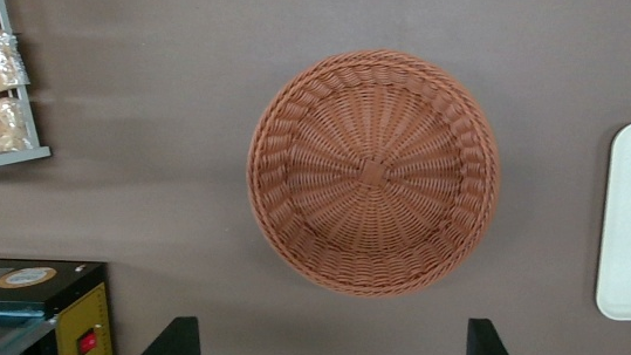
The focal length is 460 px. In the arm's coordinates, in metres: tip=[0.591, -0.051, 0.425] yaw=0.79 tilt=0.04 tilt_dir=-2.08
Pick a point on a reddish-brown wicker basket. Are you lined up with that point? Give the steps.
Reddish-brown wicker basket: at (374, 168)
Where the gripper would land: (371, 163)
Gap right in the image ≈ 0.002 m
Gap up in the image ≈ -0.005 m
Image right, in the arm's axes = (cos(yaw), sin(yaw)) = (cos(0.79), sin(0.79)) = (0.704, 0.710)
Image up, in the arm's axes = (-sin(yaw), cos(yaw)) = (-0.710, 0.704)
Move = gap right · image right + gap up · image up = 0.002 · (0.704, 0.710) + (-0.005) · (-0.710, 0.704) = (0.005, -0.002) m
Goal = tip + move = (0.591, -0.051) + (0.005, -0.002) = (0.596, -0.053) m
Length of the move = √(0.005² + (-0.002)²) = 0.005 m
Lined up (within 0.02 m)? 0.005 < 0.02, so yes
